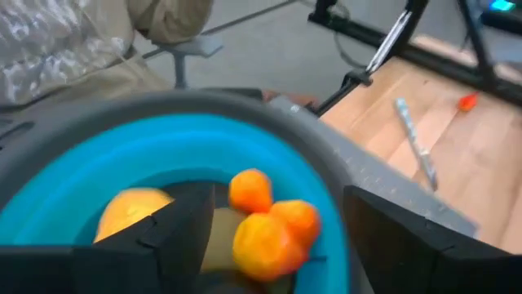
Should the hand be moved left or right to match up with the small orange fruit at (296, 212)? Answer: Right, that's it.
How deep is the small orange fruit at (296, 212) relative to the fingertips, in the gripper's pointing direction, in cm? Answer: 3.3 cm forward.
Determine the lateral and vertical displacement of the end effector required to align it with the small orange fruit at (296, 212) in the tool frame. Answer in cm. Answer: Go 1.1 cm right and 3.2 cm down.
